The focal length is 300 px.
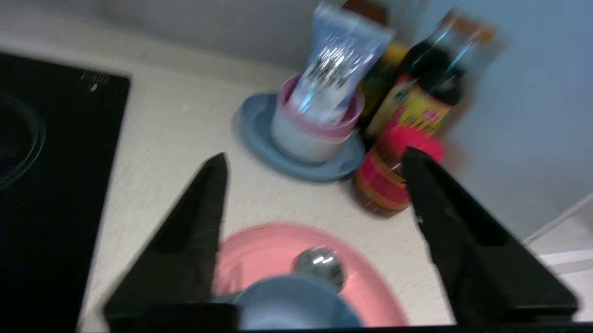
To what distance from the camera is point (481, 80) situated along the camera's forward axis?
422 mm

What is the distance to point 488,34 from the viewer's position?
36.7 centimetres

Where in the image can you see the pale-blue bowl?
(297,305)

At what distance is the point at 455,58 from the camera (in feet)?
1.309

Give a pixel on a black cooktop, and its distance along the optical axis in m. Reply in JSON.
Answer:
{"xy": [51, 175], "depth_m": 0.287}

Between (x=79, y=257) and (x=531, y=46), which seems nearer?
(x=79, y=257)

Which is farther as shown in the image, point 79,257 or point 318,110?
point 318,110

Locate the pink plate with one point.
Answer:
(260,250)

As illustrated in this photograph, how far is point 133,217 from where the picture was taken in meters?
0.291

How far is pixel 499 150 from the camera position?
398 millimetres

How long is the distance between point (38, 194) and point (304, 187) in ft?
0.928

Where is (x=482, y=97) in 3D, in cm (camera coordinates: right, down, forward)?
(26.3, -10.3, 42.0)

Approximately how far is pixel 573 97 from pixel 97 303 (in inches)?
19.66

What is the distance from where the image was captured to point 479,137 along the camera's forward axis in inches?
16.64

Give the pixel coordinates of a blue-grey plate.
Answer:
(260, 134)

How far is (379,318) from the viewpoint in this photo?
30.1cm

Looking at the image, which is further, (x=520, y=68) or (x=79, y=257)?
(x=520, y=68)

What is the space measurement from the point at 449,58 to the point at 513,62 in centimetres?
7.7

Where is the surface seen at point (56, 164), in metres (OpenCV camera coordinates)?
(-0.237, -0.006, 0.297)

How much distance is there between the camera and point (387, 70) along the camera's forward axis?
0.539m

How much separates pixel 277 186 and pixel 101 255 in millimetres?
206
